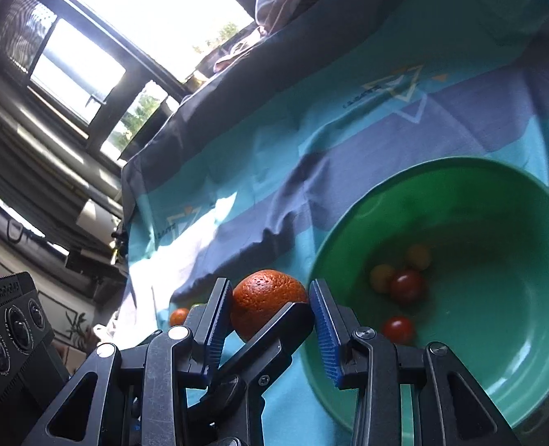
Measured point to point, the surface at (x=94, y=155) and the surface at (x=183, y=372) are 64.3 in apart.
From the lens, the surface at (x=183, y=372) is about 2.5 in away.
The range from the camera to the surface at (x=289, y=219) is 12.5 in.
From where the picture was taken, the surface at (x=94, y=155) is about 47.9 in away.
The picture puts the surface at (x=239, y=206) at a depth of 19.1 in.
